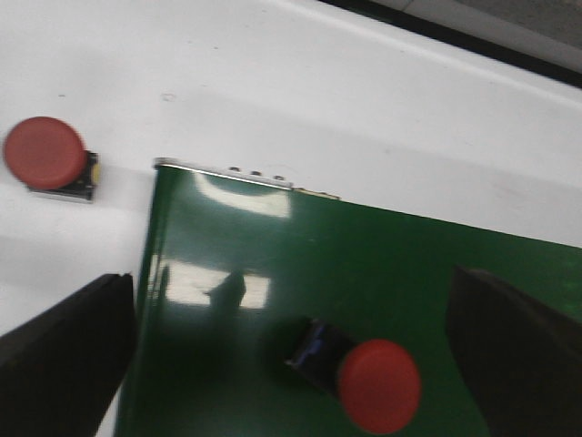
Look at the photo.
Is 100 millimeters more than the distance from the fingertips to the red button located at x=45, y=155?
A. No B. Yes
A
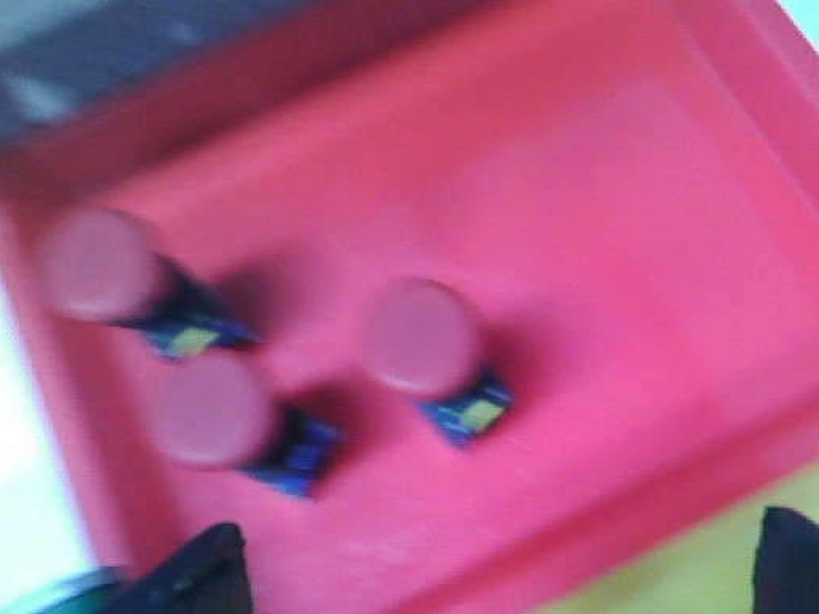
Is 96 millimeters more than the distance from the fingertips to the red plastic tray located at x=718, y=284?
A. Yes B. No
B
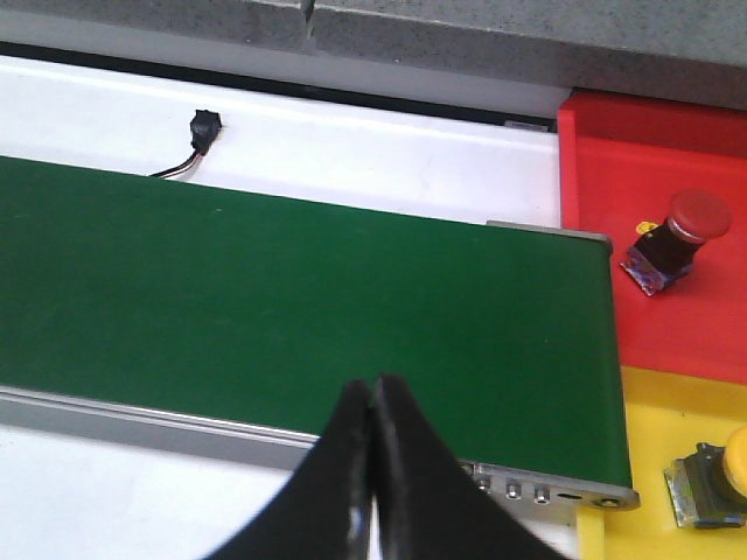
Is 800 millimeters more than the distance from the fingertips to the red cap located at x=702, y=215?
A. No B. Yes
B
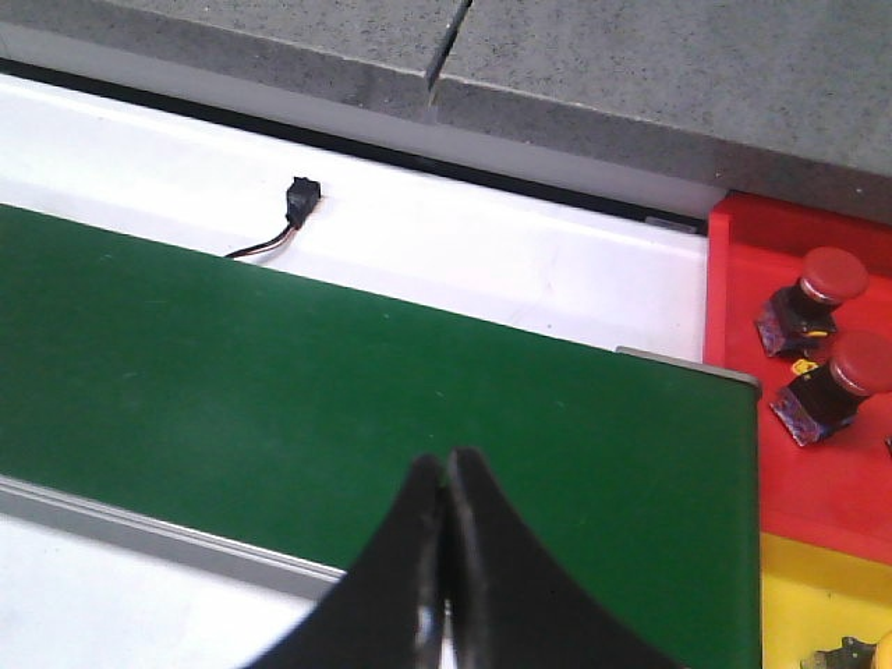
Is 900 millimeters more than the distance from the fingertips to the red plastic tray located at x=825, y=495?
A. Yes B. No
A
